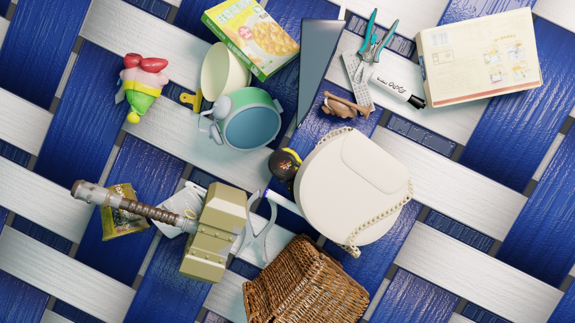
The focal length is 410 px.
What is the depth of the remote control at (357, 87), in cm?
85.2
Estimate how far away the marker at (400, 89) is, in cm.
84.2
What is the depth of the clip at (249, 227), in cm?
90.1
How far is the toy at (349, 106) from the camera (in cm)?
84.2
